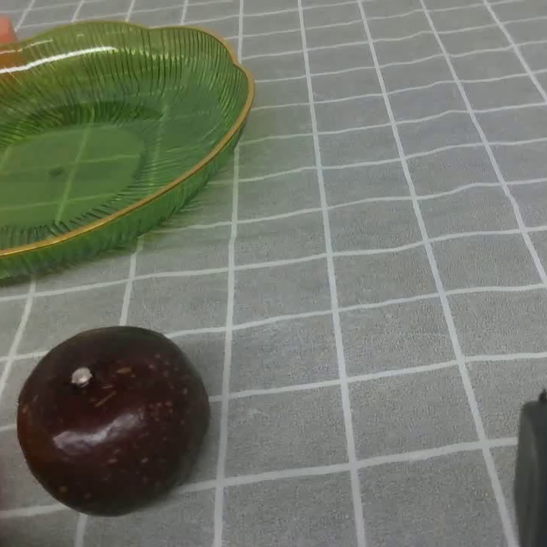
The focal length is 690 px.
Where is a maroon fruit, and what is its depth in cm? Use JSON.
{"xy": [112, 418], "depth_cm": 22.3}
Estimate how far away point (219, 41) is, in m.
0.435
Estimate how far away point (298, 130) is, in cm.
43.8
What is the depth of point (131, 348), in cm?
23.7
